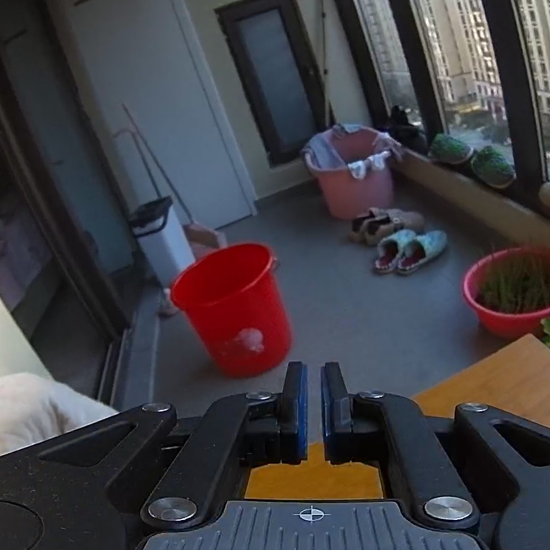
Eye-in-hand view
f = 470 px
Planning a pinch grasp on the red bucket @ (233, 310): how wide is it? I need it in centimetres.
I'd say 28.8 cm.
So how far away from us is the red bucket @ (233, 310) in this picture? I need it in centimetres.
Its depth is about 128.9 cm.
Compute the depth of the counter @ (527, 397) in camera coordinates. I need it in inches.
The camera is 17.5 in from the counter @ (527, 397).
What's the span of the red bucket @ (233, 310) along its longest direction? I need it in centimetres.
About 41.5 cm.
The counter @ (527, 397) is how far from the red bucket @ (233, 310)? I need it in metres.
My estimate is 0.952 m.
